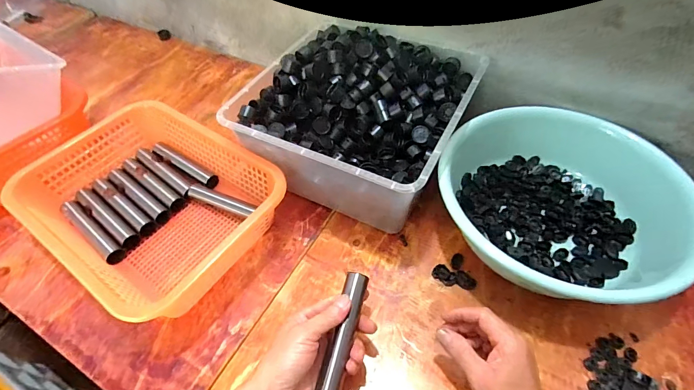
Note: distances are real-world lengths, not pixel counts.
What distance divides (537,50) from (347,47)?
0.265m

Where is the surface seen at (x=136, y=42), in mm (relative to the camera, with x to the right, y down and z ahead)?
(-508, -368, 869)

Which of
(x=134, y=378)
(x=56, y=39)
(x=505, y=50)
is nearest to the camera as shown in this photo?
(x=134, y=378)

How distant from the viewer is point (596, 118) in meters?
0.506

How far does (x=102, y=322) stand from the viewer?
18.19 inches

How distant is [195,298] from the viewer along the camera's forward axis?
463 millimetres

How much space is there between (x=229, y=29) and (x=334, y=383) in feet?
2.377

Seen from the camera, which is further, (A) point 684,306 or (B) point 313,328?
(A) point 684,306

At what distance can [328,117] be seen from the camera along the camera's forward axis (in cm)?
52.8

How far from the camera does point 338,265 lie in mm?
503

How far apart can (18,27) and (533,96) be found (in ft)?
3.882

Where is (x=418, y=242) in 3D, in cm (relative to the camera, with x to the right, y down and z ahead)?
(10.2, 6.9, 51.7)

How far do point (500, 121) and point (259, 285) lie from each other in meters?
0.418

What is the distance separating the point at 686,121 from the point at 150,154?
31.04 inches

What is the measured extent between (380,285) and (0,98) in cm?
70.8

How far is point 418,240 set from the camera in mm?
519

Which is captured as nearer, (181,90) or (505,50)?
(505,50)

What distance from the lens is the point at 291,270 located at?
1.647ft

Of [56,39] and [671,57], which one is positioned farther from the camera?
[56,39]

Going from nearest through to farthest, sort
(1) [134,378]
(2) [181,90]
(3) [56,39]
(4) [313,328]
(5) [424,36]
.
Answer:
(4) [313,328]
(1) [134,378]
(5) [424,36]
(2) [181,90]
(3) [56,39]

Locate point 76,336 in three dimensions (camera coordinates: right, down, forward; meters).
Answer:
(-0.339, 0.178, 0.452)

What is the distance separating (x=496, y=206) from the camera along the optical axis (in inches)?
20.96

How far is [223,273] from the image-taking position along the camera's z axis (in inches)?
19.19
